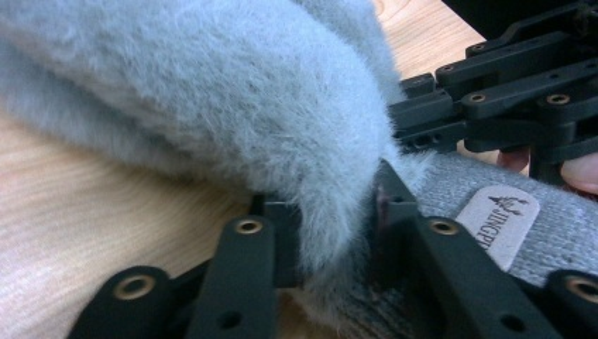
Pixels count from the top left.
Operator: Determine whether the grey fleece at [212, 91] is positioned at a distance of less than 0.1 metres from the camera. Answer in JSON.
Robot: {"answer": true}
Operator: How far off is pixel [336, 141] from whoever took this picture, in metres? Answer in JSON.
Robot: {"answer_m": 0.081}
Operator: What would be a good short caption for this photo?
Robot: Gripper pinching fluffy blue-grey fabric
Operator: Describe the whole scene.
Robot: Black gripper jaws pinch a fold of fluffy blue-grey material above a light wood-grain surface. Beside it is grey textured fabric with a pale label, and another black jointed mechanism and some fingertips show at the right.
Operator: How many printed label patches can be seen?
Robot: There is one printed label patch.
